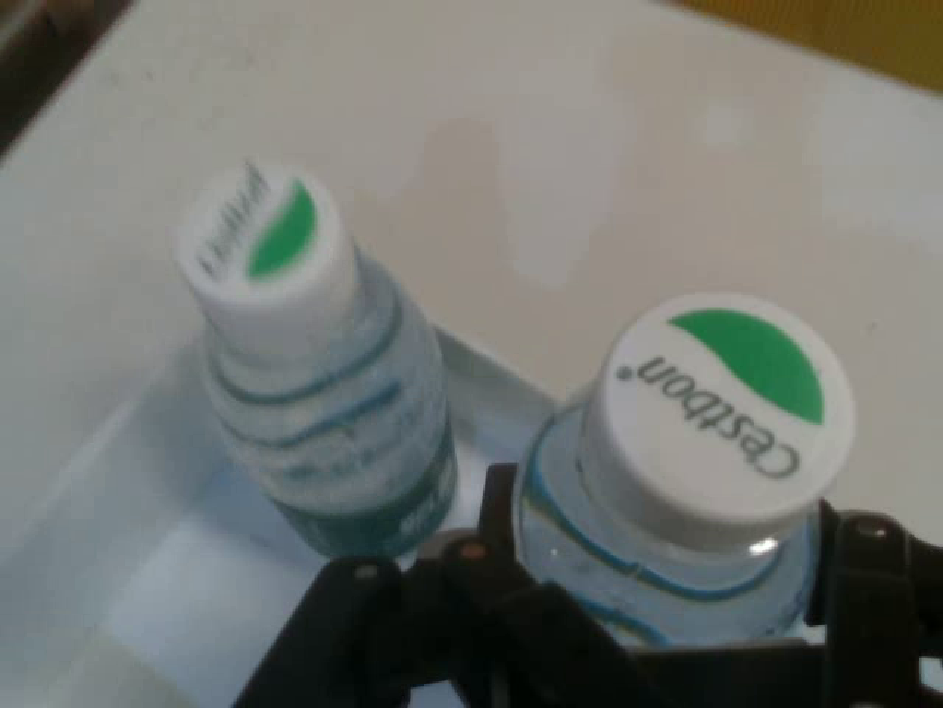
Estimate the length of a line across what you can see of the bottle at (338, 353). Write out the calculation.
Physical size ≈ 5.5 cm
Edge pixels: (209, 396), (426, 324)
Size in the image = √((426 − 209)² + (396 − 324)²) = 229 px
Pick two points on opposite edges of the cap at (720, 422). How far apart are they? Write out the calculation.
Physical size ≈ 3.5 cm
Edge pixels: (603, 369), (835, 474)
Size in the image = √((835 − 603)² + (474 − 369)²) = 255 px
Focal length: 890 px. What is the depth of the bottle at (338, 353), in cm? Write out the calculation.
Depth = focal length × physical size ÷ size in the image = 890 × 5.5 ÷ 229 = 21.4 cm
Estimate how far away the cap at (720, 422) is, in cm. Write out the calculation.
Depth = focal length × physical size ÷ size in the image = 890 × 3.5 ÷ 255 = 12.2 cm
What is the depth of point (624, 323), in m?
0.382
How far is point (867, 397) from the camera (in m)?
0.364
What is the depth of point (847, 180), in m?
0.408
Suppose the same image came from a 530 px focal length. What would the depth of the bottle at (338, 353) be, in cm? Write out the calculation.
Depth = focal length × physical size ÷ size in the image = 530 × 5.5 ÷ 229 = 12.7 cm
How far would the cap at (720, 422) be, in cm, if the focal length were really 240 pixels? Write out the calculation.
Depth = focal length × physical size ÷ size in the image = 240 × 3.5 ÷ 255 = 3.3 cm
